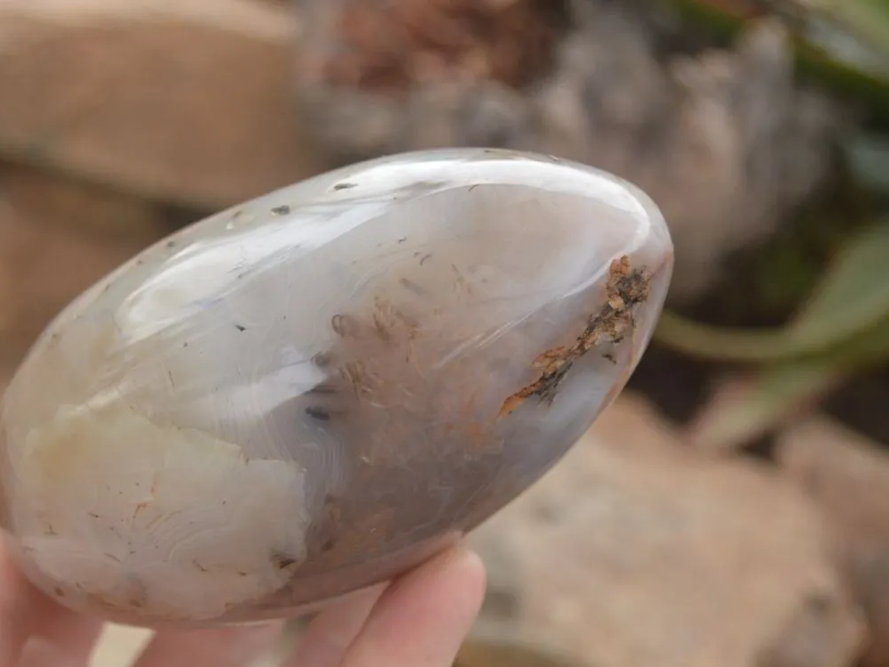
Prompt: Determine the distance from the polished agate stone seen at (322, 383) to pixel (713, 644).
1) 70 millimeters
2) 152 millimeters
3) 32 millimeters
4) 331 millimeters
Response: 2

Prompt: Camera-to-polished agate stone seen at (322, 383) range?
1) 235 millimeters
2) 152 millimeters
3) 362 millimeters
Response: 1

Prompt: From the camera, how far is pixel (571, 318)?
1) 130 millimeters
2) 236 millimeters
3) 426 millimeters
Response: 2

